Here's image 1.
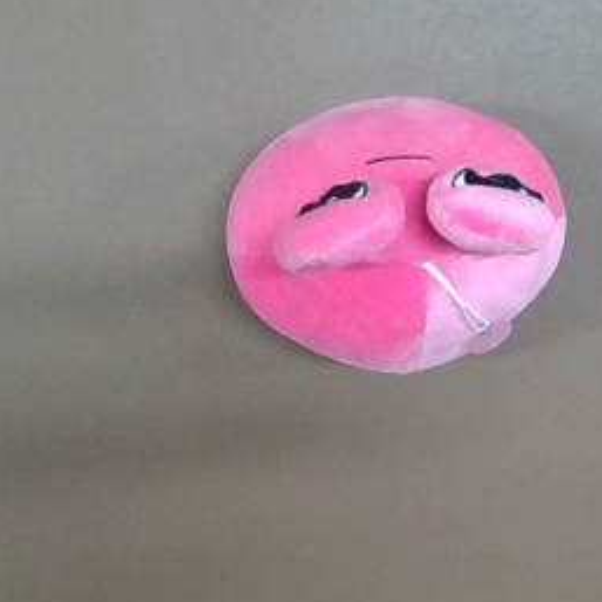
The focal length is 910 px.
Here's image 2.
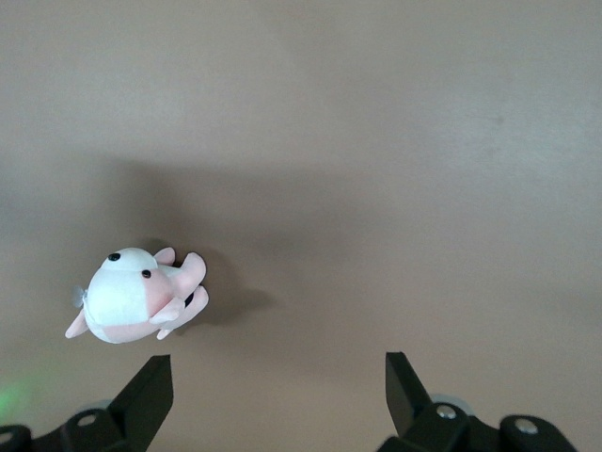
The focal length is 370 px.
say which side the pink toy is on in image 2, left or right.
left
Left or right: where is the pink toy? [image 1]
right
